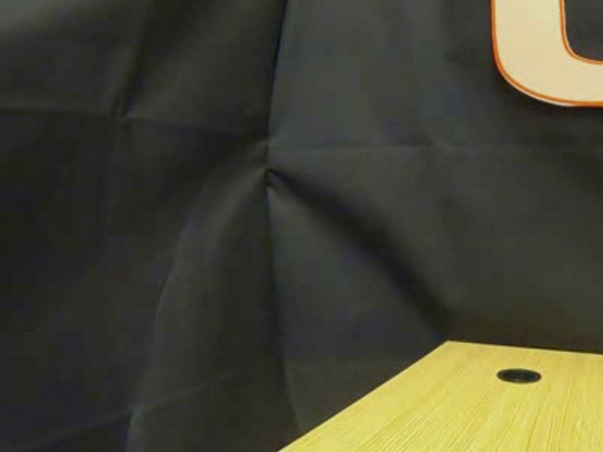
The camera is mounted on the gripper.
The distance between the camera and the surface at (427,75) comes out to 71 centimetres.
The surface at (578,371) lies at roughly 52 centimetres from the camera.
From the lens, the surface at (36,383) is about 44 centimetres away.
Along the camera's viewing axis, the surface at (359,418) is 44 centimetres out.
In camera coordinates, the surface at (537,365) has a depth of 57 centimetres.
The distance from the camera to the surface at (573,192) is 59 centimetres.
The camera depth at the surface at (126,316) is 54 centimetres.
